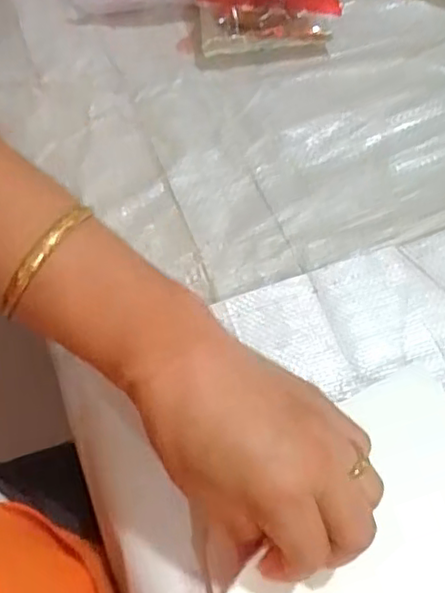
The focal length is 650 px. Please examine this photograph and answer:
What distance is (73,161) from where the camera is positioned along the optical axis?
490 mm

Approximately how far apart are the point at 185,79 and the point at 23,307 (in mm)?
279

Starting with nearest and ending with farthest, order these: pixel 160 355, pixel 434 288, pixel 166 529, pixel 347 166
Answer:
pixel 160 355 < pixel 166 529 < pixel 434 288 < pixel 347 166

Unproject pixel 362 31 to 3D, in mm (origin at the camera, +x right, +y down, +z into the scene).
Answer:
(115, -217, 514)

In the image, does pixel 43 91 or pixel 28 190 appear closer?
pixel 28 190

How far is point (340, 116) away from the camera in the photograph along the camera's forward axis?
1.580ft

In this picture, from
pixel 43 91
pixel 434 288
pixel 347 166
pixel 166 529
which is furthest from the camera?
pixel 43 91

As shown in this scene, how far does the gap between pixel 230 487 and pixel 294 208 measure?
0.225 metres

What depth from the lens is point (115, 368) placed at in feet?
0.986

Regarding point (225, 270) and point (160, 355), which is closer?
point (160, 355)

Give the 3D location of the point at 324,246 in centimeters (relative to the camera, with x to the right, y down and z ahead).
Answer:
(7.0, -3.4, 43.7)

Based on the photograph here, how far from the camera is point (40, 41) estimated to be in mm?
525

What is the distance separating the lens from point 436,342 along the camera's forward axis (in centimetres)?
40.5

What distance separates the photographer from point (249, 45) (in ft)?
1.673

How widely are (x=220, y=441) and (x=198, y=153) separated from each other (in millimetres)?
255

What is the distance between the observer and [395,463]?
1.190 ft

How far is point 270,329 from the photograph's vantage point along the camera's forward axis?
0.415m

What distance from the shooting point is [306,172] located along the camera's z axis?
471 mm

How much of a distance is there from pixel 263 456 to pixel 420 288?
0.196 meters

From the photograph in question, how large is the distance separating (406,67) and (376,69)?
0.024 m

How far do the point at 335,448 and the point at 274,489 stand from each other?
0.130 ft

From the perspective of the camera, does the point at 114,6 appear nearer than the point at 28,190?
No

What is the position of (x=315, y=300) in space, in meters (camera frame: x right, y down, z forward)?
(0.061, 0.003, 0.422)
